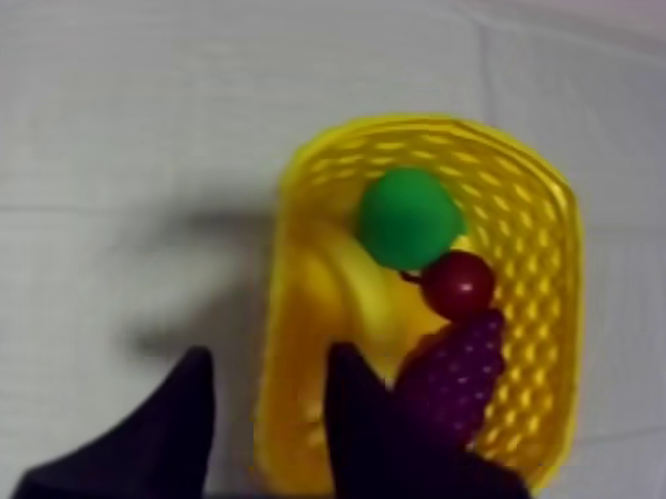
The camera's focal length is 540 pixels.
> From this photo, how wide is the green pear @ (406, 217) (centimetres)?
6.1 centimetres
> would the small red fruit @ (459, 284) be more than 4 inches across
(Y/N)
N
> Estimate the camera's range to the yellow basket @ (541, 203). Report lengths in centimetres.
29.7 centimetres
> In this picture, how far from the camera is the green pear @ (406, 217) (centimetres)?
31.1 centimetres
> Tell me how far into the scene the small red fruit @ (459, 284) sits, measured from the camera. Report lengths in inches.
12.7 inches
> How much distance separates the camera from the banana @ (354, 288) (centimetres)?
32.8 centimetres
